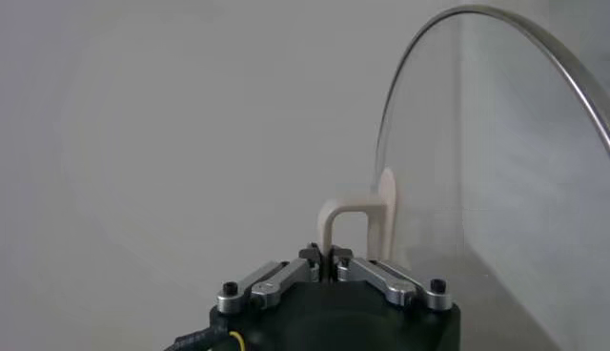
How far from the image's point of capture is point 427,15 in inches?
18.52

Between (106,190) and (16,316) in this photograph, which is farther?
(16,316)

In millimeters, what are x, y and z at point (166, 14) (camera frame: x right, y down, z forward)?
(-220, -254, 482)

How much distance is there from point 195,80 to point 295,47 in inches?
6.76

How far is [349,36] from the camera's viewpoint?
48.2 cm

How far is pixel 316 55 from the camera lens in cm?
49.2

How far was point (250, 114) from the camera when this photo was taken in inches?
20.56

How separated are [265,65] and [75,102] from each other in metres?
0.333

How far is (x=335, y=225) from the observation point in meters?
0.577

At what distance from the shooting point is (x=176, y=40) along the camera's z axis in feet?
1.615

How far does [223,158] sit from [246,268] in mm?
220

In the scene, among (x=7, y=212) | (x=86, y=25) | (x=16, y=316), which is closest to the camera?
(x=86, y=25)

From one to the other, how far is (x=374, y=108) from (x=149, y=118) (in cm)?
37.9

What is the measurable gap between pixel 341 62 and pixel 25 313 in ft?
2.689

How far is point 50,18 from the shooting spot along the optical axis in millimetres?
492

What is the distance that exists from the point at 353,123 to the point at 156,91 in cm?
33.0

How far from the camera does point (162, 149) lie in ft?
1.791

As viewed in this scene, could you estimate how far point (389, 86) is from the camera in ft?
1.641

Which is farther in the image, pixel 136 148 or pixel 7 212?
pixel 7 212

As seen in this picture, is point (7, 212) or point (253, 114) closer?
point (253, 114)

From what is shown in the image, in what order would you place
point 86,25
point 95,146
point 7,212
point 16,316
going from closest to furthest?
point 86,25 < point 95,146 < point 7,212 < point 16,316

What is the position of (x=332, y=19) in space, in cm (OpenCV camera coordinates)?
(3.7, -24.2, 47.6)

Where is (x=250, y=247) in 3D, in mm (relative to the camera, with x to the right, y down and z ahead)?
(-110, 131, 596)
